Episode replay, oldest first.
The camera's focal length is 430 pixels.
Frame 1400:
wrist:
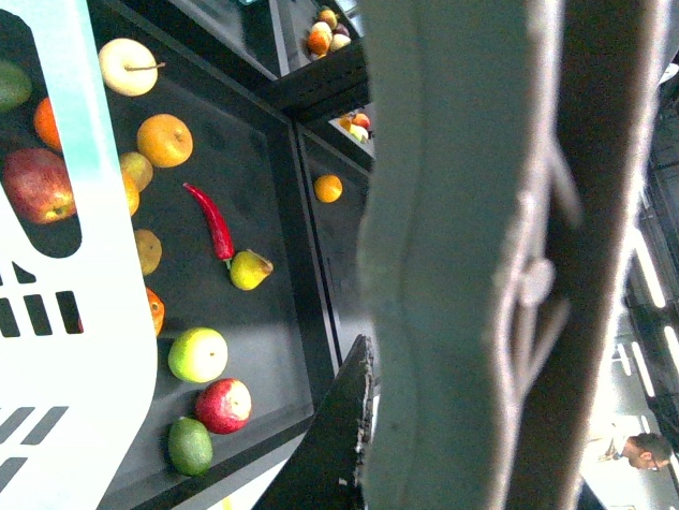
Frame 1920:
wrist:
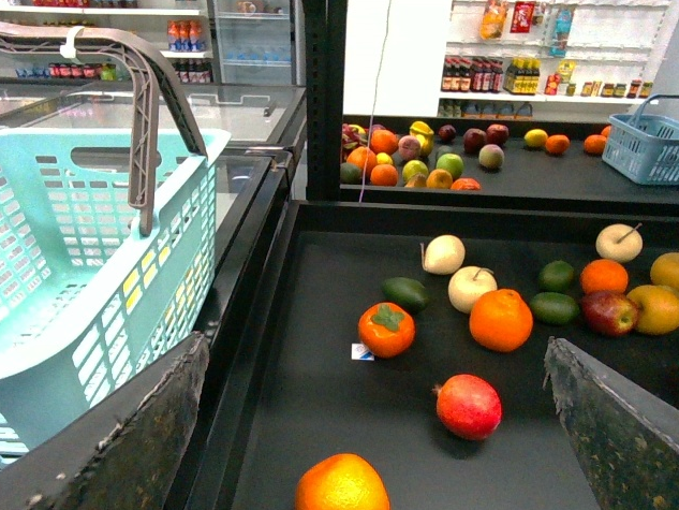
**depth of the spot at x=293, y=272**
approximately 34.6 inches

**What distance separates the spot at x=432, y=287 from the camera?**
approximately 33.2 inches

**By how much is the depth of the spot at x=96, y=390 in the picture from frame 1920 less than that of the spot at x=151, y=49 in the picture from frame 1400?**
17.3 inches

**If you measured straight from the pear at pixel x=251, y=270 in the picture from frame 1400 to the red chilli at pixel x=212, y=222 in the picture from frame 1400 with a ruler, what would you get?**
approximately 4.2 inches

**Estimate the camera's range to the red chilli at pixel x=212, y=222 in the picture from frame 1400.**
approximately 29.7 inches

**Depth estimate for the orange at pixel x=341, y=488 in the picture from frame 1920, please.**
approximately 16.5 inches

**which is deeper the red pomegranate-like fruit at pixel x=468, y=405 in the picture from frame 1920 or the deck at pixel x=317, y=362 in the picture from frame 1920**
the deck

